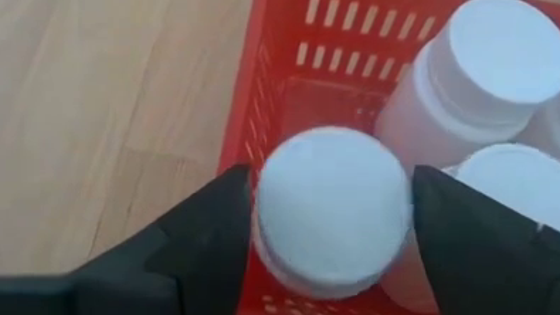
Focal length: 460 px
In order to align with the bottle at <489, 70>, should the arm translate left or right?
right
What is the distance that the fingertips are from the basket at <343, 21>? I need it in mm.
81
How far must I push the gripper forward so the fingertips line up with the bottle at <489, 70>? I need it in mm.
30
